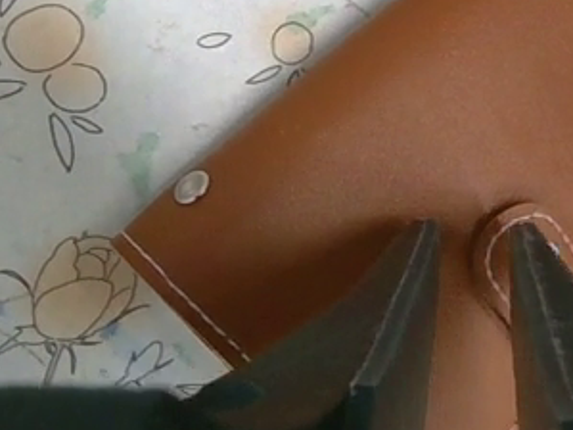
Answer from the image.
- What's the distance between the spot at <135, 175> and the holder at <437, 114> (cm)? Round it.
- about 6 cm
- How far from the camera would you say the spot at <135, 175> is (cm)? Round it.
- about 16 cm
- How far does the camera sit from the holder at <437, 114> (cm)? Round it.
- about 15 cm
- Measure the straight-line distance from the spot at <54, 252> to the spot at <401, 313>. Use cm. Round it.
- about 8 cm
